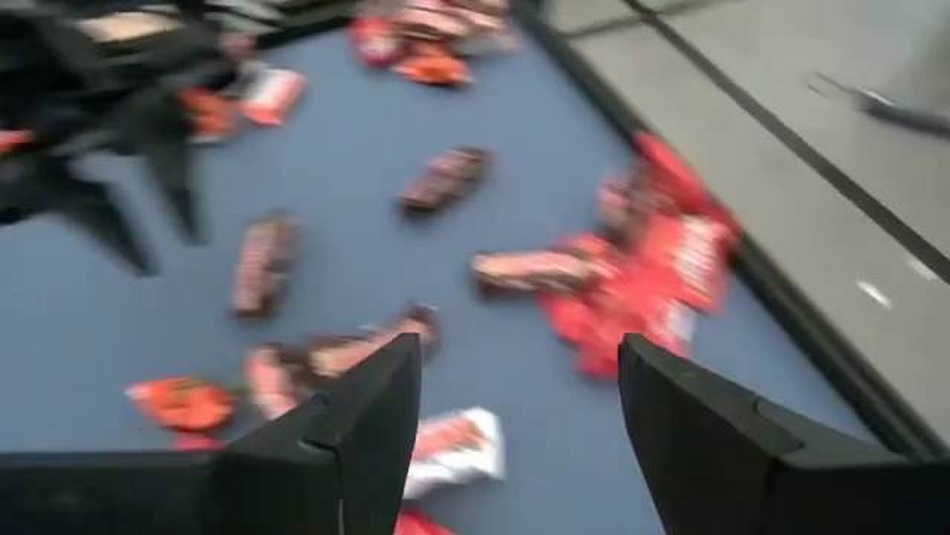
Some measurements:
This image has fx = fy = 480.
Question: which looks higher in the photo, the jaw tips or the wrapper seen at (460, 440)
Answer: The jaw tips

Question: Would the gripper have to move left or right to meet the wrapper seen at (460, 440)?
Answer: Left

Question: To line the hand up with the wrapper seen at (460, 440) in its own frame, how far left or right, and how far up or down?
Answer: 21 millimetres to the left / 138 millimetres down

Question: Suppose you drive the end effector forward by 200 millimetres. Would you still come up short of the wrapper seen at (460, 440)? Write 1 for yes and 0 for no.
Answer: 0

